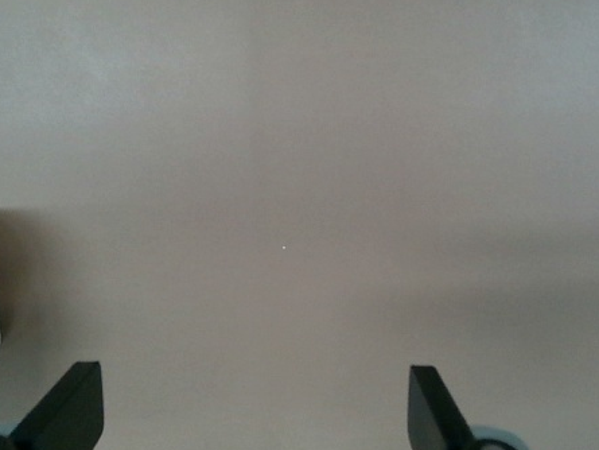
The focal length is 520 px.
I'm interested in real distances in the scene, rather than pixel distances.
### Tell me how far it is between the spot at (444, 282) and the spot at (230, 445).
Approx. 318 mm

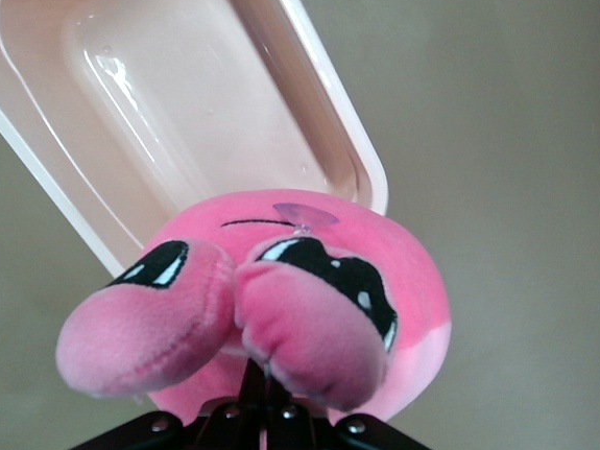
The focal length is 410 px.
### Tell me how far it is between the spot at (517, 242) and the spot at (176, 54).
Approx. 446 mm

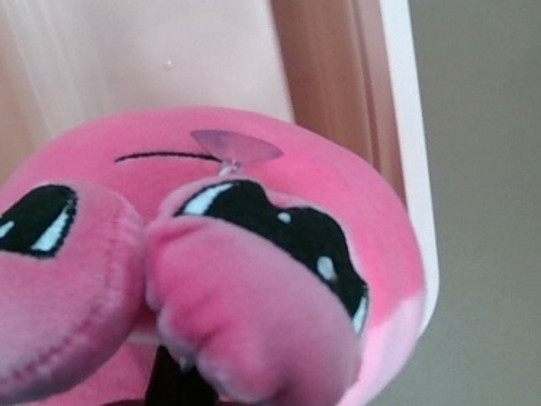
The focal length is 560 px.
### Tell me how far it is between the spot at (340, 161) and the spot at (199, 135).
Approx. 45 mm

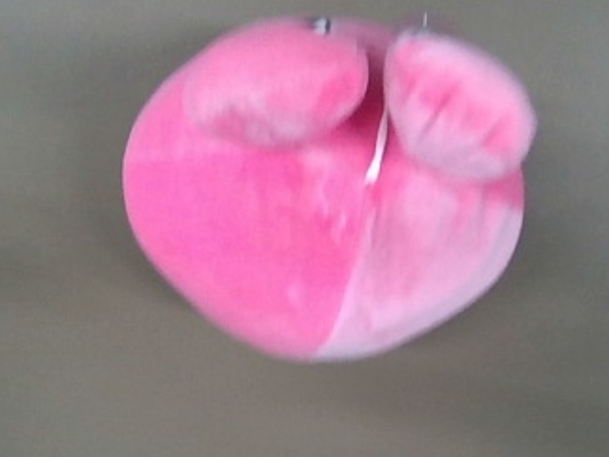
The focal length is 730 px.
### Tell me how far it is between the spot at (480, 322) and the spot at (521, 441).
Approx. 87 mm

